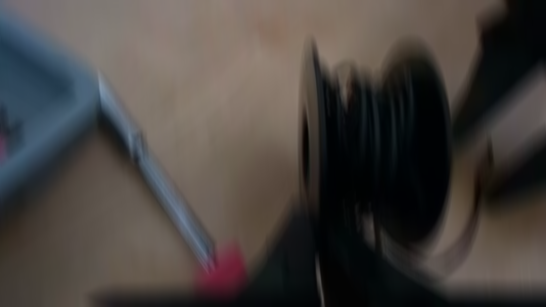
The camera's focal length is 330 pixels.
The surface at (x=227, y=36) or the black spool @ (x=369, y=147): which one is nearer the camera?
the black spool @ (x=369, y=147)
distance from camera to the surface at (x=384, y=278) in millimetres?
61 millimeters
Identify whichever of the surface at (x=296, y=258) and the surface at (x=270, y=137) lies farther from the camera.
the surface at (x=270, y=137)
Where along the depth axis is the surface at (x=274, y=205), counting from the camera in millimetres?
143 millimeters
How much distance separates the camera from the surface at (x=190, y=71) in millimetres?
158 millimeters
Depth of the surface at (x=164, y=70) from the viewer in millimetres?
154 millimeters
